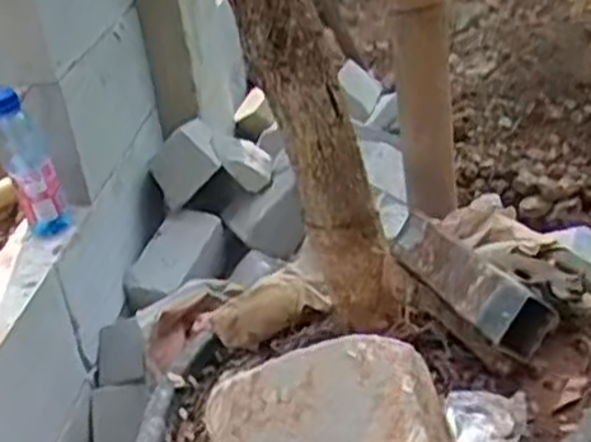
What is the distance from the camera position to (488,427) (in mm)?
761

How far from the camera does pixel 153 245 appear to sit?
1.701 metres

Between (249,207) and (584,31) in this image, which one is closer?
(249,207)

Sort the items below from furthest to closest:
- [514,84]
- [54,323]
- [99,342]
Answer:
[514,84] > [99,342] > [54,323]

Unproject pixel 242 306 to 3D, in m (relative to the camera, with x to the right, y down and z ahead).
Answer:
(-0.065, 0.105, 1.053)

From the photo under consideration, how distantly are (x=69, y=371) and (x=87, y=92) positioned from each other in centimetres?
49.2

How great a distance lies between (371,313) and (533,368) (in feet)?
0.568

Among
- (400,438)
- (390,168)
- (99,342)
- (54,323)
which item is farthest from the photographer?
(390,168)

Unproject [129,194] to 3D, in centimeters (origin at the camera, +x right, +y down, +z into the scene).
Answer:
(-31.9, -5.0, 166.9)

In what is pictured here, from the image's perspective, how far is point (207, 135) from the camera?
181.5 centimetres

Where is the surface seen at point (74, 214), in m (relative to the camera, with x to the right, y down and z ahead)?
(-0.361, -0.011, 1.423)

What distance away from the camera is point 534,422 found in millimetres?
812

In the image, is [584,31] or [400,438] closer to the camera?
[400,438]

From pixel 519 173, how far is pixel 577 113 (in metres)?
0.288

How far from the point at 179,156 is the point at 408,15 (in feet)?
2.329

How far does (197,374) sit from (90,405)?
36.6 centimetres

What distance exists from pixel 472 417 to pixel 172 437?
0.387 metres

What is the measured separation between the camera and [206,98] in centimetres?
205.1

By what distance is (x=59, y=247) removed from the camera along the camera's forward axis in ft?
4.417

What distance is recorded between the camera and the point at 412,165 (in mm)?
1337

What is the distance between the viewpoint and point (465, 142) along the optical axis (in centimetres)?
169.1

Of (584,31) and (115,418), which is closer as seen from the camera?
(115,418)

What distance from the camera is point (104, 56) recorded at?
1668 mm
